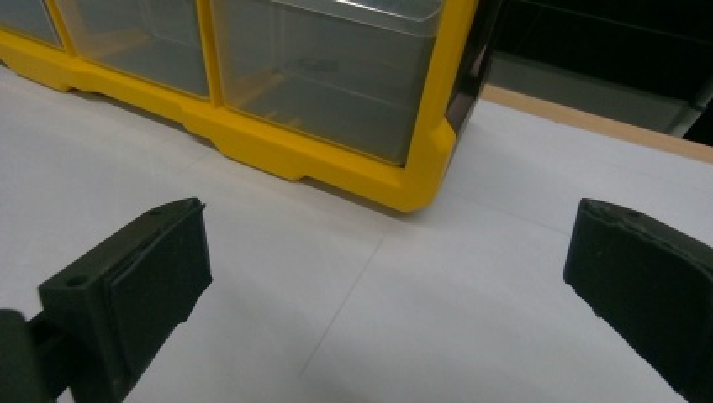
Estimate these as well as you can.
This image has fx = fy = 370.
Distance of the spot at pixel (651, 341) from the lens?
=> The spot at pixel (651, 341) sits about 2.4 inches away.
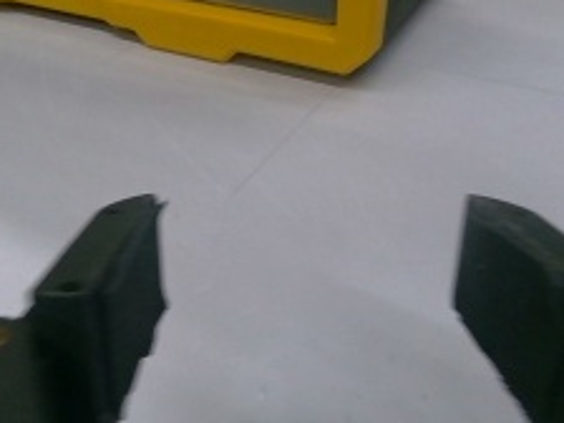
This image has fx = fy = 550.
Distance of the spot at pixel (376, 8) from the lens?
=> The spot at pixel (376, 8) sits about 9.2 inches away.
